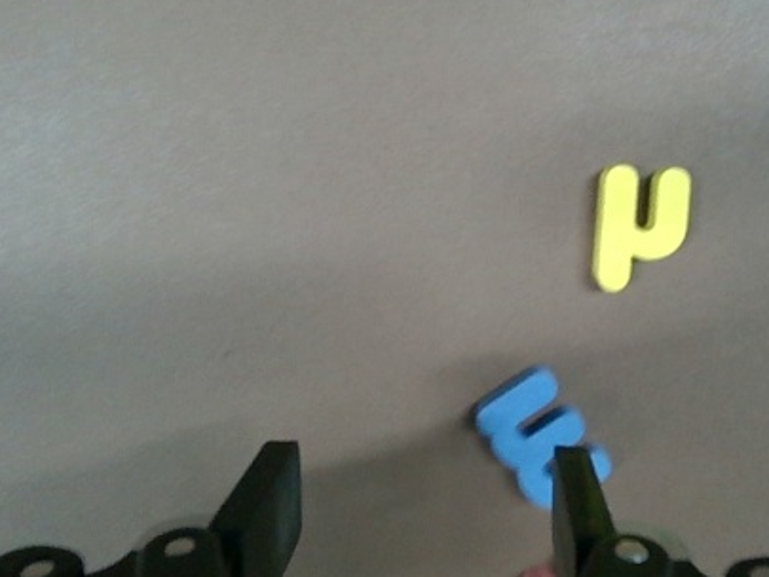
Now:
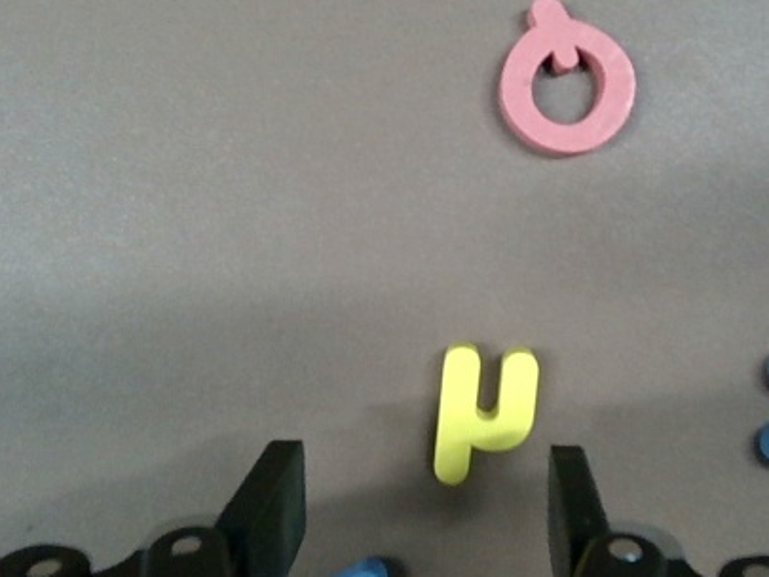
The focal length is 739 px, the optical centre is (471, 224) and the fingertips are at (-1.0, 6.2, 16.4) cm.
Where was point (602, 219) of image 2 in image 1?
[740, 46]
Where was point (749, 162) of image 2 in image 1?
out of view
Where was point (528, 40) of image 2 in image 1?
out of view
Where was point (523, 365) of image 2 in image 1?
[675, 182]
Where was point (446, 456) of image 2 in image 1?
[608, 266]
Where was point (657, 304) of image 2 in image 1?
out of view
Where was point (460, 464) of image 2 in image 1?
[621, 272]
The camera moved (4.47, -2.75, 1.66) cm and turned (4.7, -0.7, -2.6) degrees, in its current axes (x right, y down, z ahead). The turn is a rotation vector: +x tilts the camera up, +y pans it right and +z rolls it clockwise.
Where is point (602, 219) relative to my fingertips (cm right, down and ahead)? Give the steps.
Match in image 1: (740, 46)
Lens distortion: small
Corrected for the turn = (740, 46) rotated by (-4.7, 0.7, 2.6) degrees = (752, 121)
Disparity in x = 752 - 602 = 150 px
Pixels from centre = 752 - 471 = 281 px
Depth = (focal length · move right - pixels from centre · move ahead) / disparity = (739 · 4.47 - 281 · 1.66) / 150 = (3303.33 - 466.46) / 150 = 2836.87 / 150 = 18.9 cm
Right of the camera = (x - centre x) · depth / focal length = (602 - 471) · 18.9 / 739 = 3.4 cm
Down from the camera = (y - centre y) · depth / focal length = (219 - 224) · 18.9 / 739 = -0.1 cm
Offset = (right, down, depth) - fingertips = (3.4, -0.1, 18.9) - (-1.0, 6.2, 16.4) = (4.4, -6.3, 2.5) cm
Would the fingertips close on that exact spot? no
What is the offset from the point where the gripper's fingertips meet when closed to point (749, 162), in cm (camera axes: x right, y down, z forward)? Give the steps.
Match in image 1: out of view, so can't triangulate
Depth by eye ≈ 18.9 cm
Right of the camera = (x - centre x) · depth / focal length = (749 - 471) · 18.9 / 739 = 7.1 cm
Down from the camera = (y - centre y) · depth / focal length = (162 - 224) · 18.9 / 739 = -1.6 cm
Offset = (right, down, depth) - fingertips = (7.1, -1.6, 18.9) - (-1.0, 6.2, 16.4) = (8.1, -7.8, 2.5) cm
Would the fingertips close on that exact spot? no
